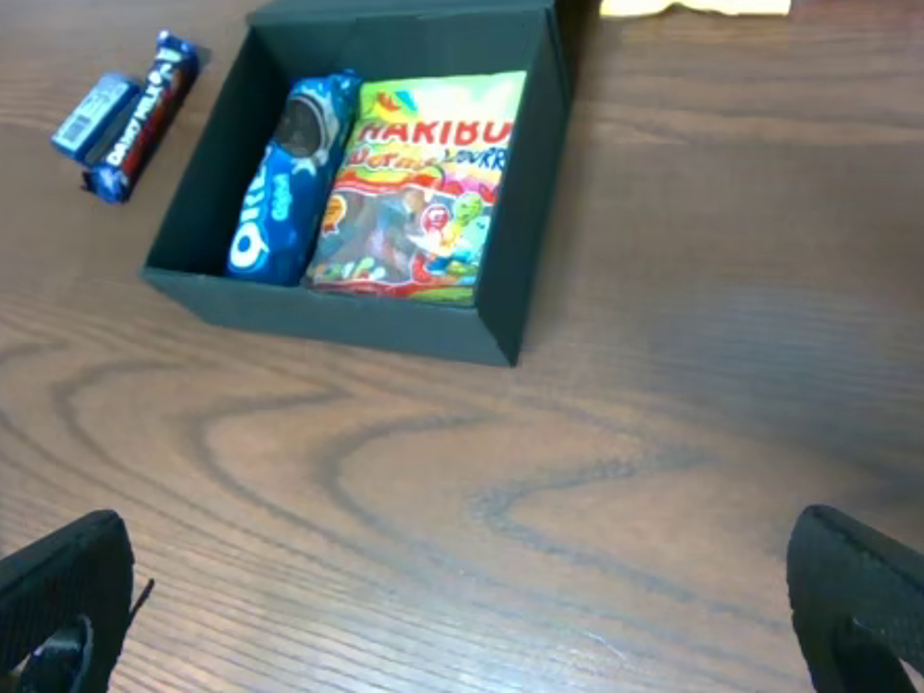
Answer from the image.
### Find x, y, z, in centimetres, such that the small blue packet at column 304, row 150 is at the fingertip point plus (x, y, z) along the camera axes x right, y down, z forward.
(-9.1, -13.8, 33.0)

